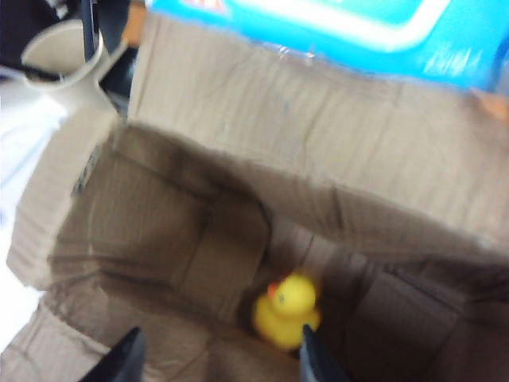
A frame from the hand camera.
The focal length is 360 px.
The paper box near <238, 104> lies ahead of the gripper tips, along the gripper axis, by 4.0 inches.
From the hand's current position, the yellow duck doll near <286, 311> is to the right.
To line the gripper up with the paper box near <238, 104> in its own frame, it must move 1.1 inches up.
Projected onto the approach axis, the distance from the fingertips to the yellow duck doll near <286, 311> comes to 3.7 inches.
